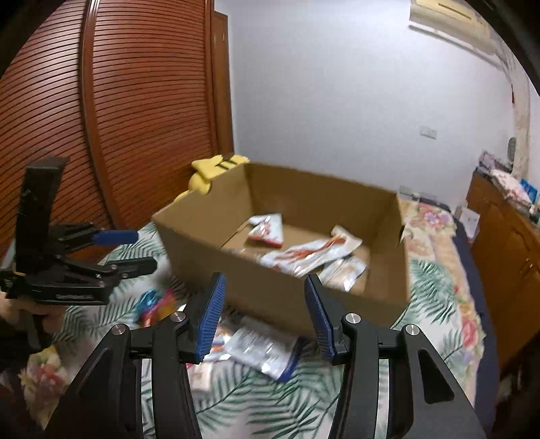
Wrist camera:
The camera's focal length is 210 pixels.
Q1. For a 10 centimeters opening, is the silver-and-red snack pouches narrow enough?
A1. Yes

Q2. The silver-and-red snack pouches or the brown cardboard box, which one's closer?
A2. The brown cardboard box

